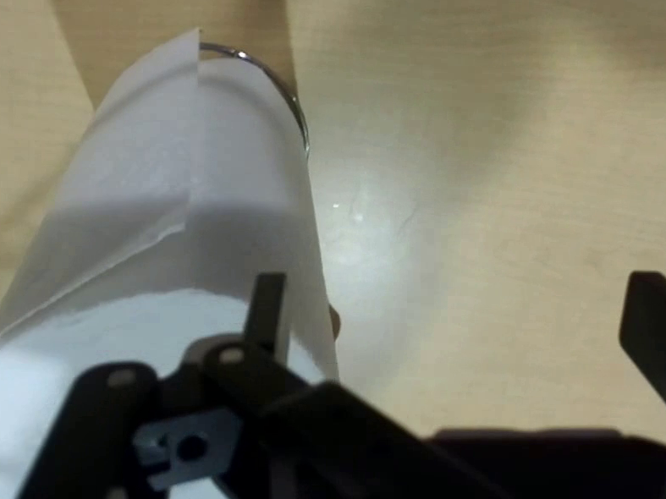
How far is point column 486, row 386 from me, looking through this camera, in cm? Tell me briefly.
The camera sees point column 486, row 386 at a depth of 63cm.
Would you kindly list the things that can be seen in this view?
I can see a white paper-like roll with a shiny metal rim or wire at its end, a light wood-look surface, and black gripper parts.
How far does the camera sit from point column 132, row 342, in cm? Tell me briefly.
The distance between the lens and point column 132, row 342 is 21cm.
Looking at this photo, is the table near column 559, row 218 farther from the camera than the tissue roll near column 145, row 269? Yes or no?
Yes
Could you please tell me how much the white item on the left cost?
I'm sorry, but its price can't be told from the photo.
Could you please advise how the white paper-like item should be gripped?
Please grip it gently so that the thin white layer doesn't tear or crumple.
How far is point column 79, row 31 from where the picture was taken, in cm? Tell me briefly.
Point column 79, row 31 appears at a camera distance of 44cm.
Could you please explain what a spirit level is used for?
A spirit level is used to check whether a surface is perfectly horizontal or vertical.
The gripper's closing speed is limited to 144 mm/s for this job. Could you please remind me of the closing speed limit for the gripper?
144 mm/s.
